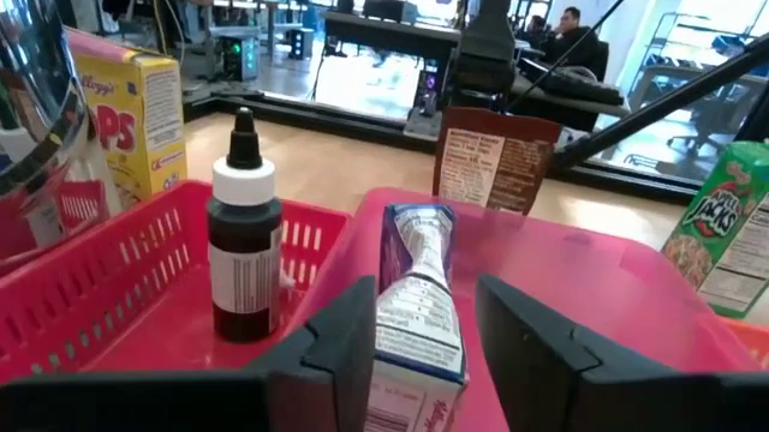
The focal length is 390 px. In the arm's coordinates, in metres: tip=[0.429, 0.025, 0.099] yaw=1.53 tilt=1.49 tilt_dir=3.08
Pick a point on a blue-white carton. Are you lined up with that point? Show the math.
Blue-white carton: pixel (413, 305)
Spot straight below the gripper: (405, 364)
Offset right in the picture ≈ 0.003 m
Offset up in the picture ≈ 0.021 m
Picture right, in the arm's axes = (cos(yaw), sin(yaw)) = (cos(1.53), sin(1.53)) = (0.041, 0.999)
Picture up, in the arm's axes = (-sin(yaw), cos(yaw)) = (-0.999, 0.041)
Move = offset right · picture right + offset up · picture up = 0.003 · (0.041, 0.999) + 0.021 · (-0.999, 0.041) = (-0.021, 0.004) m
Target = tip + move = (0.429, 0.025) + (-0.021, 0.004) = (0.408, 0.029) m
Length of the move = √((-0.021)² + 0.004²) = 0.021 m
Lined up (within 0.02 m)? 0.021 ≥ 0.02, so no
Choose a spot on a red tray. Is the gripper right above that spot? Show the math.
Red tray: pixel (625, 259)
Spot straight below the gripper: (405, 364)
Offset right in the picture ≈ 0.150 m
Offset up in the picture ≈ 0.121 m
Picture right, in the arm's axes = (cos(yaw), sin(yaw)) = (cos(1.53), sin(1.53)) = (0.041, 0.999)
Picture up, in the arm's axes = (-sin(yaw), cos(yaw)) = (-0.999, 0.041)
Move = offset right · picture right + offset up · picture up = 0.150 · (0.041, 0.999) + 0.121 · (-0.999, 0.041) = (-0.115, 0.155) m
Target = tip + move = (0.429, 0.025) + (-0.115, 0.155) = (0.314, 0.180) m
Length of the move = √((-0.115)² + 0.155²) = 0.193 m
Lined up (within 0.02 m)? 0.193 ≥ 0.02, so no
